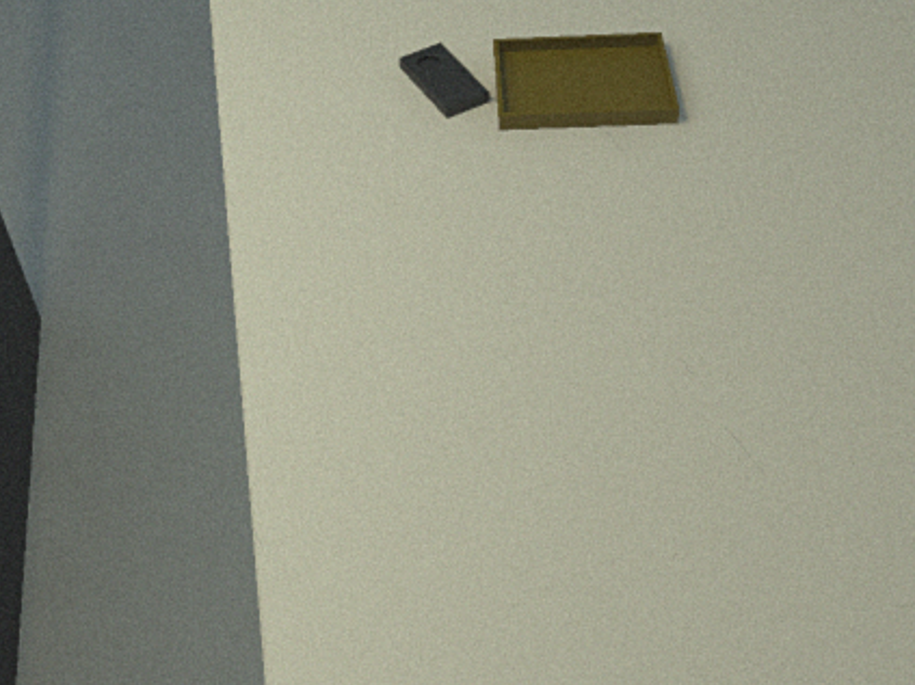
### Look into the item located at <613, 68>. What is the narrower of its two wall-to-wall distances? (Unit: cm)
7.6

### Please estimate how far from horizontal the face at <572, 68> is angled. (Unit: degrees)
0

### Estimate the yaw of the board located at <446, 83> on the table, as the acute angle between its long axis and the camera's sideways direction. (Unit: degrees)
60

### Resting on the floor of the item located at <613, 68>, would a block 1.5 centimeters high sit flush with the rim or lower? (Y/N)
N.

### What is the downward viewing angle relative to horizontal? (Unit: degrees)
50

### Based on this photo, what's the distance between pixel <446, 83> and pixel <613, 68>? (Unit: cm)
11.2

